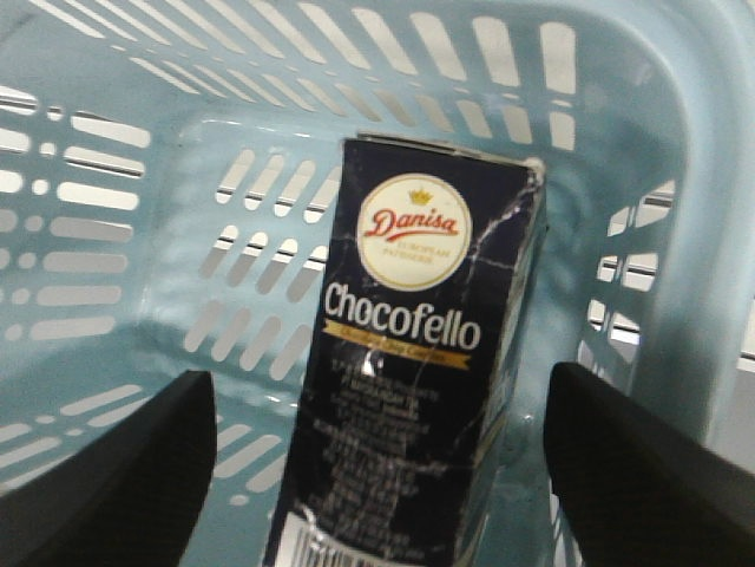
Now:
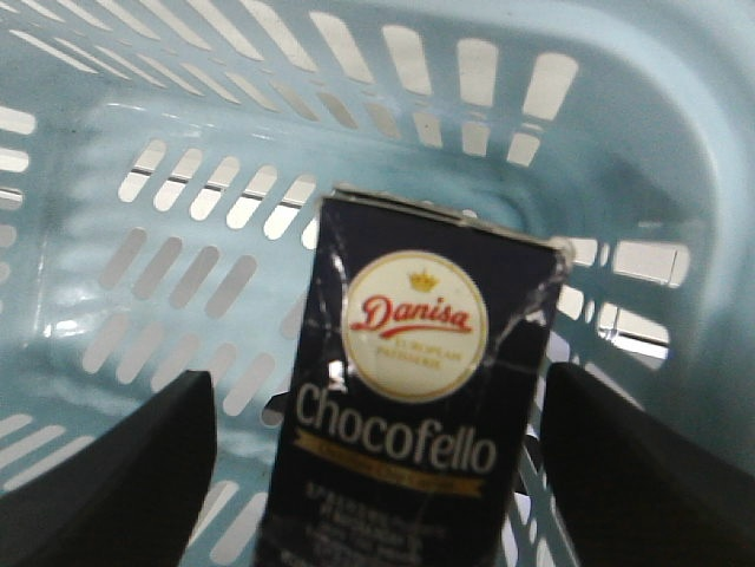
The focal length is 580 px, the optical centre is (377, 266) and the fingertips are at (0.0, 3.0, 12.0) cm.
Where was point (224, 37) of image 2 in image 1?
[293, 43]
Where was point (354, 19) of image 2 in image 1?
[387, 10]
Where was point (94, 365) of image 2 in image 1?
[194, 345]
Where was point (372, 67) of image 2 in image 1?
[412, 58]
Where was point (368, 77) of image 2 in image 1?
[412, 68]
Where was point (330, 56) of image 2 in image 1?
[377, 50]
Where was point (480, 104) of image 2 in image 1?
[510, 85]
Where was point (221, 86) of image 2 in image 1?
[296, 94]
